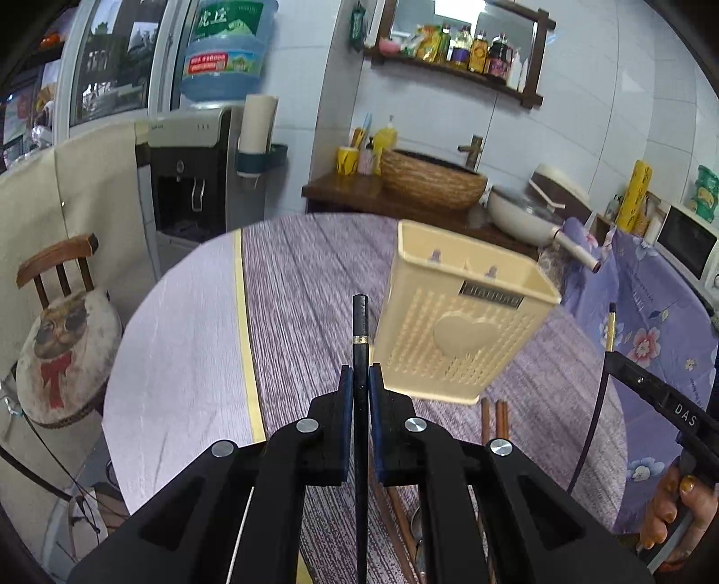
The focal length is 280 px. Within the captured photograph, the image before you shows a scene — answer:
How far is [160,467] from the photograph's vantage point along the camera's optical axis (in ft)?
0.51

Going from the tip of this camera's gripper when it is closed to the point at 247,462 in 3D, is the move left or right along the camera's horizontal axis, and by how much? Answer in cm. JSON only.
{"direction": "left", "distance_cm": 3.1}

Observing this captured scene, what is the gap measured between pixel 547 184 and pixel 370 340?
984 millimetres

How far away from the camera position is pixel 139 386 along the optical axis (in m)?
0.20

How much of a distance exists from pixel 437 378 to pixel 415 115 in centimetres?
112.8

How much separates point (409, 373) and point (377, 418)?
7.16 inches

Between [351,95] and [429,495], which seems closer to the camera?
[429,495]

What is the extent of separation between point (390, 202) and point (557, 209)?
1.918 ft

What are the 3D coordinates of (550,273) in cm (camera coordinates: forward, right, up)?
(75.3, 63.0, 9.4)

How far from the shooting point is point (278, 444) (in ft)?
0.21

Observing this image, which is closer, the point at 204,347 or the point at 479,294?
the point at 479,294

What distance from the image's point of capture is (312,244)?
0.49 m

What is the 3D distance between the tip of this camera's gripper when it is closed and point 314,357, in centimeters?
17.0

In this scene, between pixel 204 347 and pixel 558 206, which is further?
pixel 558 206

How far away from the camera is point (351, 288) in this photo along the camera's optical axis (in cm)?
40.3

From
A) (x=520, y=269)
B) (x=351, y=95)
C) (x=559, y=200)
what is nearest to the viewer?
(x=520, y=269)

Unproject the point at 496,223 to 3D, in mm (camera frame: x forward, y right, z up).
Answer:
(801, 446, 258)

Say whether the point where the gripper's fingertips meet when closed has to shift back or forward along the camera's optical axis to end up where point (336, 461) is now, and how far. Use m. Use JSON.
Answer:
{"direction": "back", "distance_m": 0.067}

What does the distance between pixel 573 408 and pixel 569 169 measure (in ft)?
3.87

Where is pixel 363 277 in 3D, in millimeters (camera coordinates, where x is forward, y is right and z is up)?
(431, 5, 37)

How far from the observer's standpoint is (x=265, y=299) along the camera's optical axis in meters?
0.35

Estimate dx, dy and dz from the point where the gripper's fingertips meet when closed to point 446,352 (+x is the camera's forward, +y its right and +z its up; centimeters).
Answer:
(9.6, 7.5, -0.9)

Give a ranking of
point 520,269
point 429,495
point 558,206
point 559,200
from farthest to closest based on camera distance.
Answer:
point 559,200 → point 558,206 → point 520,269 → point 429,495

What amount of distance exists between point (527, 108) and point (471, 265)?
3.774 ft

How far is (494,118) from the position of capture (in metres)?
0.88

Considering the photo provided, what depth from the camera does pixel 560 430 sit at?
25.1cm

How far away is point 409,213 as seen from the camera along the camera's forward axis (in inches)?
30.44
